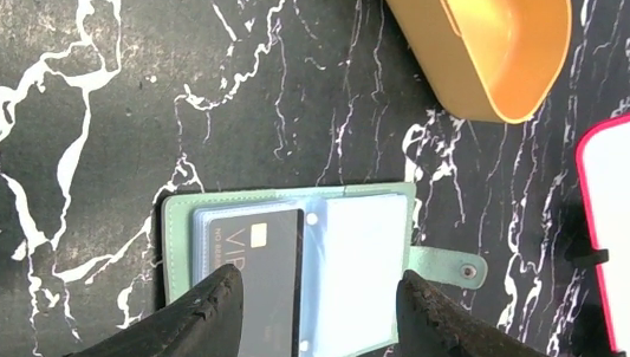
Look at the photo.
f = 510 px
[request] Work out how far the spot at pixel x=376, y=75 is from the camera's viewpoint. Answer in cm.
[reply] Looks like 28.7 cm.
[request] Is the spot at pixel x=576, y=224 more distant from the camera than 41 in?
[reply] no
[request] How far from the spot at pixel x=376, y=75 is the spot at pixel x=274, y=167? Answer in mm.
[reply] ~82 mm
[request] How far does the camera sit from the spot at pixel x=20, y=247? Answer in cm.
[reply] Somewhere near 18.8 cm.
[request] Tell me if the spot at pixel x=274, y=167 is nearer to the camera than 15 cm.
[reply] no
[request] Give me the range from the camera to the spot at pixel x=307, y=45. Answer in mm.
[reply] Approximately 256 mm.
